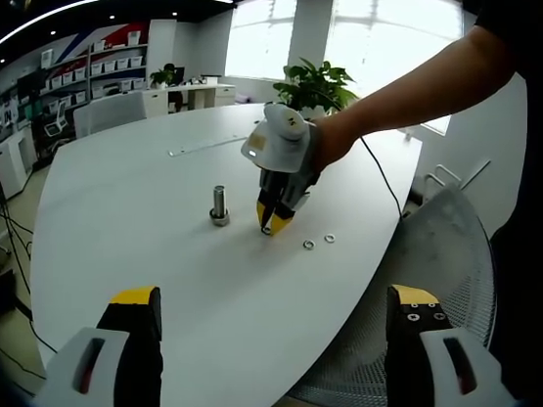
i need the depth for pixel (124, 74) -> about 107.9 inches
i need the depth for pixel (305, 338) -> about 7.9 inches
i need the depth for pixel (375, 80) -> about 82.9 inches
